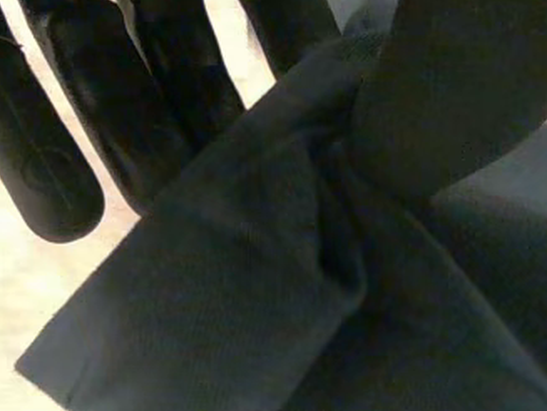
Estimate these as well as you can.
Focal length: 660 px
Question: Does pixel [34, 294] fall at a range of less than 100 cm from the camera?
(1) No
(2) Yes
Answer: 2

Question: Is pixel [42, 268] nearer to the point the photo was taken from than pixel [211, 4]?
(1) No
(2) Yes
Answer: 2

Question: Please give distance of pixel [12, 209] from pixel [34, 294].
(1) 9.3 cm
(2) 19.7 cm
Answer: 1

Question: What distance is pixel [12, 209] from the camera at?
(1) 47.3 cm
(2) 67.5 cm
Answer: 2

